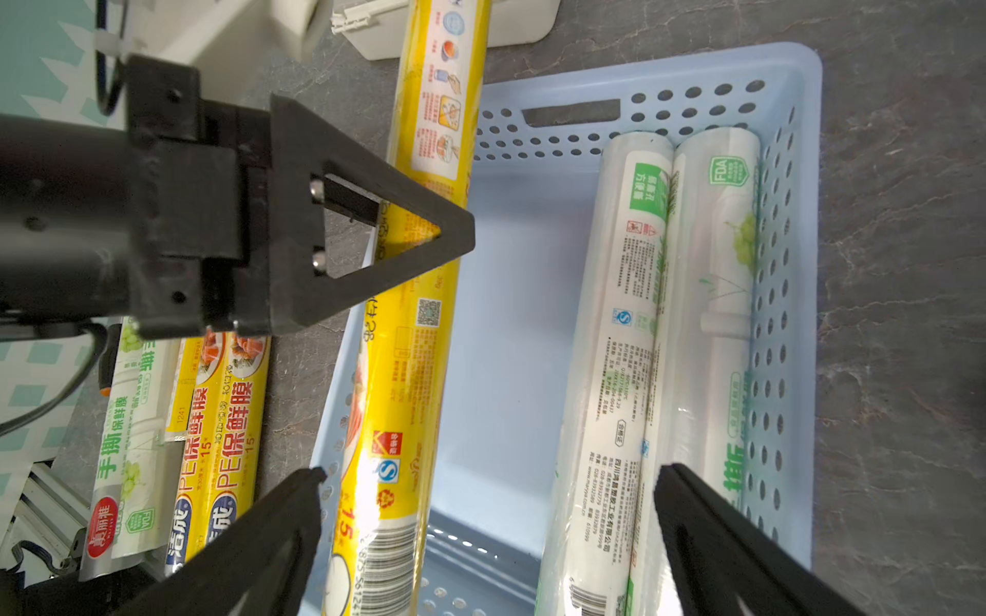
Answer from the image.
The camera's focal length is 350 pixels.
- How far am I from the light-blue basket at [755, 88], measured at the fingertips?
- 241 mm.
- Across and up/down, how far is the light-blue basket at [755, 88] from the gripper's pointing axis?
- 149 mm right, then 101 mm up.
